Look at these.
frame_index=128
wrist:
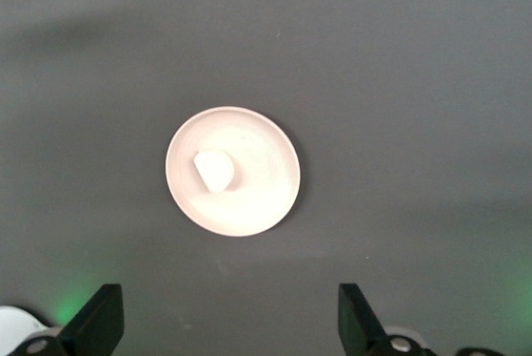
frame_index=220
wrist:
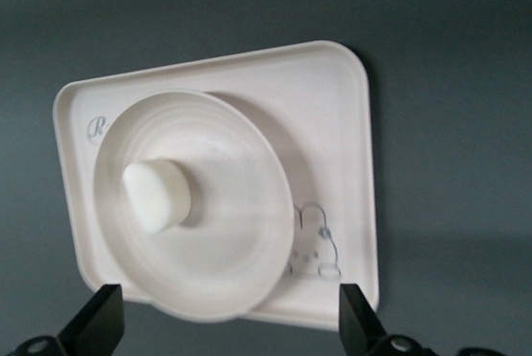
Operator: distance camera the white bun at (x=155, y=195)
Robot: around 30 centimeters
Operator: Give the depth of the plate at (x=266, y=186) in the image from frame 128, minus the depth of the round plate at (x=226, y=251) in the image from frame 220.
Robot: 22 centimeters
